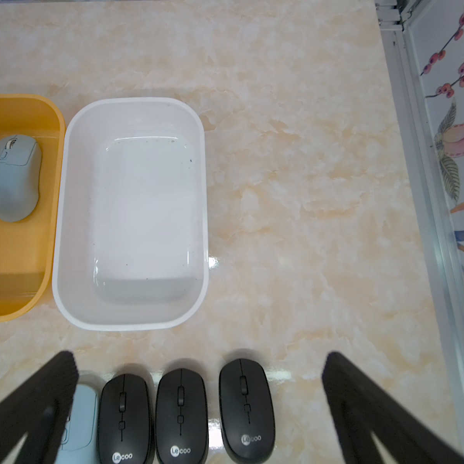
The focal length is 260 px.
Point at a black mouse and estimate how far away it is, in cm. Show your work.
Position in the image: (124, 422)
Edges: (98, 418), (151, 418)
Apparent size = 151 − 98 = 53 px
True size ≈ 5.7 cm
Depth = focal length × true size ÷ apparent size = 260 × 5.7 ÷ 53 = 28.0 cm
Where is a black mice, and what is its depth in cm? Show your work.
Position in the image: (181, 421)
Edges: (155, 416), (207, 416)
Apparent size = 207 − 155 = 52 px
True size ≈ 5.6 cm
Depth = focal length × true size ÷ apparent size = 260 × 5.6 ÷ 52 = 28.0 cm
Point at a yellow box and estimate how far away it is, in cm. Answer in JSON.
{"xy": [5, 284], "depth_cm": 33.0}
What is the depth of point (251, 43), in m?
0.41
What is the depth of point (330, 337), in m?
0.32
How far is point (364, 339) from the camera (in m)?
0.32
